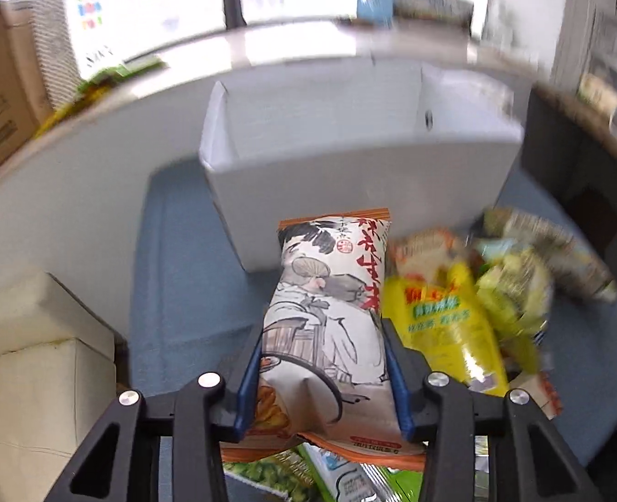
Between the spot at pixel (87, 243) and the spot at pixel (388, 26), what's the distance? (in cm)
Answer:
Around 91 centimetres, point to point.
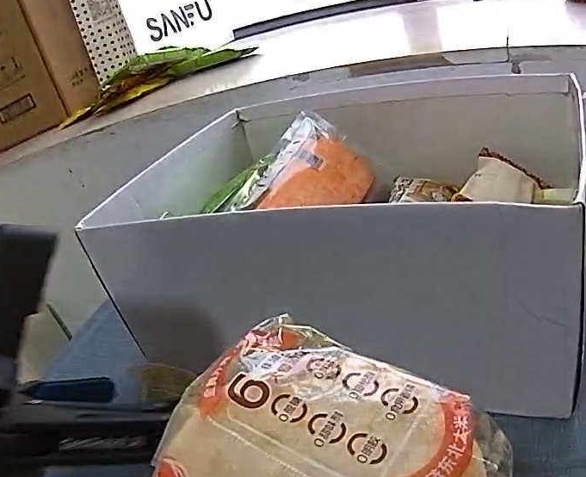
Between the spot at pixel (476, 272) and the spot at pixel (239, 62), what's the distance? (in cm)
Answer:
Around 55 centimetres, point to point.
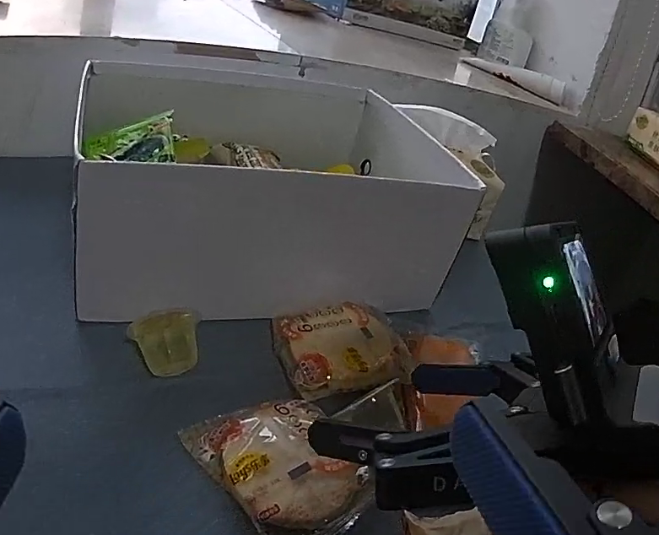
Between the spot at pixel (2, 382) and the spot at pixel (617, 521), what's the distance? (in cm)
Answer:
Around 30 centimetres, point to point.
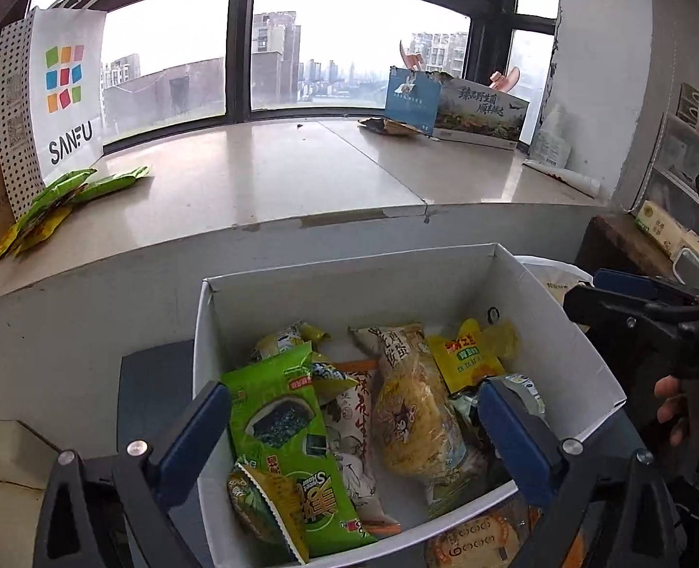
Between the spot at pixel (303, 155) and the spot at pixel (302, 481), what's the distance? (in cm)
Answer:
Around 41 centimetres, point to point.
